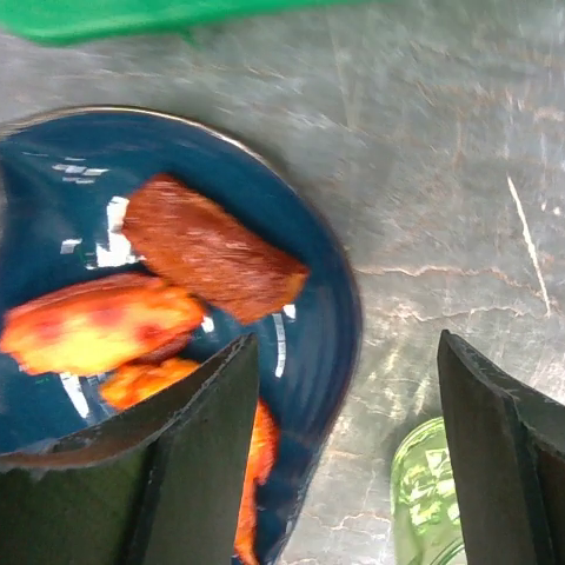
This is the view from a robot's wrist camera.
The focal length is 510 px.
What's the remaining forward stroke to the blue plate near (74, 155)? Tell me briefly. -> 0.072 m.
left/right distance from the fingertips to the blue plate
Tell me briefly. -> 0.099 m left, more or less.
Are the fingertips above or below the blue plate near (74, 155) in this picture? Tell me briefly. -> The fingertips appear below the blue plate near (74, 155) in the picture.
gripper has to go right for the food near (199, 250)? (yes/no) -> no
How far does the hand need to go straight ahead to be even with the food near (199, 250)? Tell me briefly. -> About 0.052 m.
